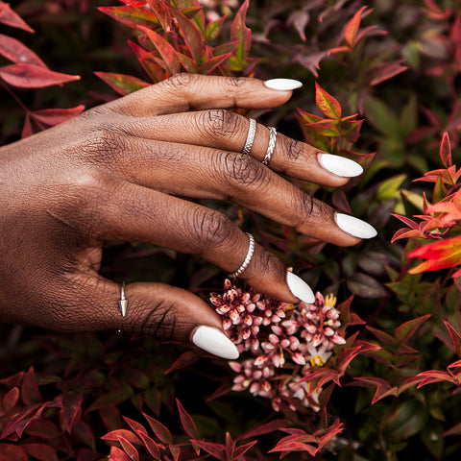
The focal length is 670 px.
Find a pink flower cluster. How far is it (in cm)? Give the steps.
Position in the image: (279, 343)
Opposite edges: (224, 286), (319, 390)
Apparent size = √((319 − 224)² + (390 − 286)²) = 141 px
Real size ≈ 6.0 cm
Depth = focal length × real size ÷ apparent size = 670 × 6.0 ÷ 141 = 28.5 cm
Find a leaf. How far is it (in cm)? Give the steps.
Position in the image: (132, 15)
Opposite edges: (98, 9), (158, 21)
Apparent size = √((158 − 98)² + (21 − 9)²) = 61 px
Real size ≈ 2.7 cm
Depth = focal length × real size ÷ apparent size = 670 × 2.7 ÷ 61 = 29.7 cm
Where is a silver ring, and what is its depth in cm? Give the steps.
Position in the image: (246, 257)
Opposite edges: (234, 278), (254, 238)
Apparent size = √((254 − 234)² + (278 − 238)²) = 45 px
Real size ≈ 1.9 cm
Depth = focal length × real size ÷ apparent size = 670 × 1.9 ÷ 45 = 28.3 cm
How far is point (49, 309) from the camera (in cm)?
29.8
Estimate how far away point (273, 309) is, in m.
0.29
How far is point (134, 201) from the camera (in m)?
0.29
